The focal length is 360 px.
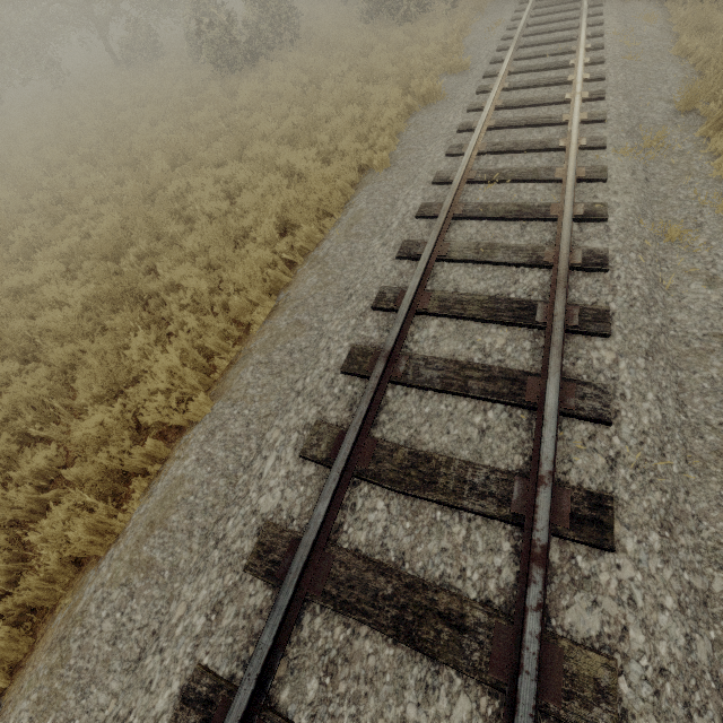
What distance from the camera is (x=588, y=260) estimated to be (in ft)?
13.6

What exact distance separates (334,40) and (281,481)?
748 inches

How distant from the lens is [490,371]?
3.49m

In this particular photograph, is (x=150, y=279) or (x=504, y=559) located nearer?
(x=504, y=559)

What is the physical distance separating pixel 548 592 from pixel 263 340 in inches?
156

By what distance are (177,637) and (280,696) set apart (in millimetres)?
923

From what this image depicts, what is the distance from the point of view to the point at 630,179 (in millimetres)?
5102

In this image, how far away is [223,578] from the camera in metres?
2.86

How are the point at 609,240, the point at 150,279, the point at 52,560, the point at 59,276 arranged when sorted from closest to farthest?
the point at 52,560 < the point at 609,240 < the point at 150,279 < the point at 59,276

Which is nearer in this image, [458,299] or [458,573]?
[458,573]

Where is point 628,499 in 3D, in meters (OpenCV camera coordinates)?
(1.95, 1.01, 2.64)

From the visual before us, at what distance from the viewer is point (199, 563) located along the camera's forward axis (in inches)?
121

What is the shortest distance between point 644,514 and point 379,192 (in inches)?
235

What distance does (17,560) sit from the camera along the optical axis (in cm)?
403

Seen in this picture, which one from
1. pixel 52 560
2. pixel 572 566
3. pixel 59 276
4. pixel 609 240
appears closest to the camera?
pixel 572 566

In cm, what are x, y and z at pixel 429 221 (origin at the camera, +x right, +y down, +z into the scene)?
(101, -207, 537)

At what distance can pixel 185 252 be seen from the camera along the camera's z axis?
698 cm

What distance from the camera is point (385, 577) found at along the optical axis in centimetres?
260

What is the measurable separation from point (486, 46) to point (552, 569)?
43.7ft

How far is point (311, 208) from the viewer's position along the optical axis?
6652 millimetres

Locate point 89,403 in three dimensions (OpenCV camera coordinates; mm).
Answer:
(-3755, 585, 4996)

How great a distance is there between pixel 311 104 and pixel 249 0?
9.58 m
